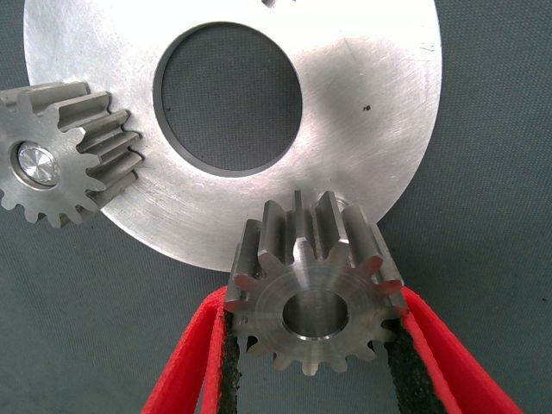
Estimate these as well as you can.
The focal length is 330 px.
### Let me know the depth of the shiny carrier pin. (Unit: cm) Round it. Number only.
10

